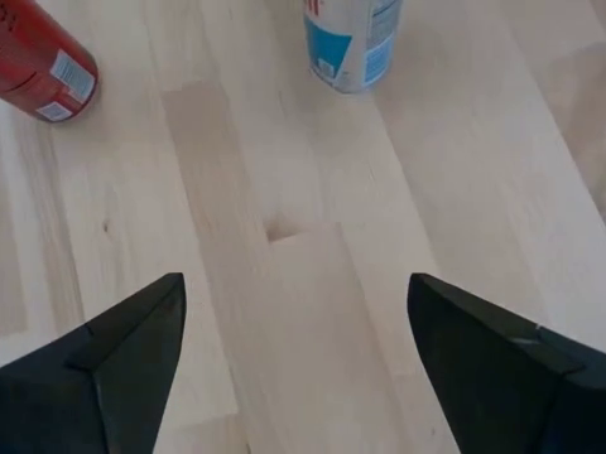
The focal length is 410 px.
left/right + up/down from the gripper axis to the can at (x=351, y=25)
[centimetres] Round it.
Right: 3 centimetres, then up: 8 centimetres
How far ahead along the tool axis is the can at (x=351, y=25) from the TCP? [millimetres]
Roughly 135 millimetres
